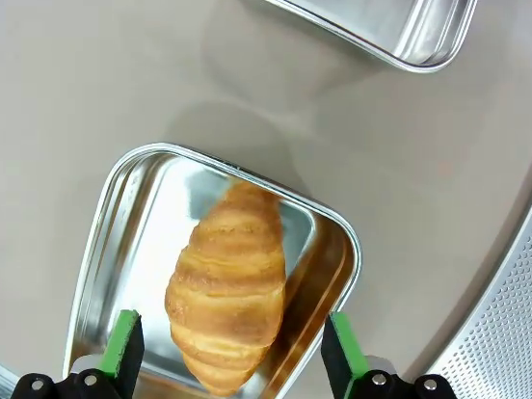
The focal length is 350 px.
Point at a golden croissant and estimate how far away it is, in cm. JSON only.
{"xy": [229, 283], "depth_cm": 17.7}
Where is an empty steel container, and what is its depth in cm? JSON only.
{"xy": [383, 24], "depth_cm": 17.1}
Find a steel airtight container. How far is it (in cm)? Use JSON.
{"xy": [107, 225], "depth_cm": 16.8}
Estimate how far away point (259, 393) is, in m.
0.206
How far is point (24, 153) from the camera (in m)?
0.204
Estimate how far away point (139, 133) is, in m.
0.199
